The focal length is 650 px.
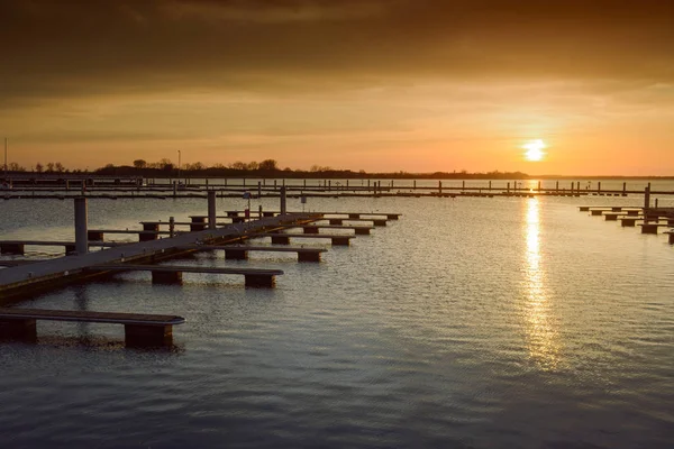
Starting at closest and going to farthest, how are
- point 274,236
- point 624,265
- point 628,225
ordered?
point 624,265
point 274,236
point 628,225

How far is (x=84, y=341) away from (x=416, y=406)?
7.41 metres

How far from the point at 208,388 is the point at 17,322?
18.4ft

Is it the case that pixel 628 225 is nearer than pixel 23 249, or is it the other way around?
pixel 23 249

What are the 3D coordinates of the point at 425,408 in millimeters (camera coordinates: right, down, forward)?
(1384, 2883, 10211)

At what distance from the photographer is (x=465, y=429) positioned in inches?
372

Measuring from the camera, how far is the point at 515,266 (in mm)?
26438

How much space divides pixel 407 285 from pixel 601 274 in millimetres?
8171

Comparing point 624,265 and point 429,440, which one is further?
point 624,265

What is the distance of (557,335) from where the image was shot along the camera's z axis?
14.9m

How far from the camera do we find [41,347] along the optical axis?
1329cm

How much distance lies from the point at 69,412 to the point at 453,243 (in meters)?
28.1

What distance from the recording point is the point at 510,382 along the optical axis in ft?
37.7

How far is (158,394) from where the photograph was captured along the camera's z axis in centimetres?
1066

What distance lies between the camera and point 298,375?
460 inches

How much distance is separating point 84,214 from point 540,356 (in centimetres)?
1638

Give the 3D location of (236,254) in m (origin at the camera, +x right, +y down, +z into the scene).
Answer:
(-4.44, 1.31, 28.70)

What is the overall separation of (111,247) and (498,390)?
69.1 feet

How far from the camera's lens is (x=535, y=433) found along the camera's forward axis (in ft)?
30.7

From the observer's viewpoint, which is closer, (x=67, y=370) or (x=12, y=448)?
(x=12, y=448)

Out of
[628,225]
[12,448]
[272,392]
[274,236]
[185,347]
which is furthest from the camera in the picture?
[628,225]

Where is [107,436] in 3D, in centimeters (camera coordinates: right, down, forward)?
(-319, 294, 902)

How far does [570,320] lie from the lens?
16.4 metres
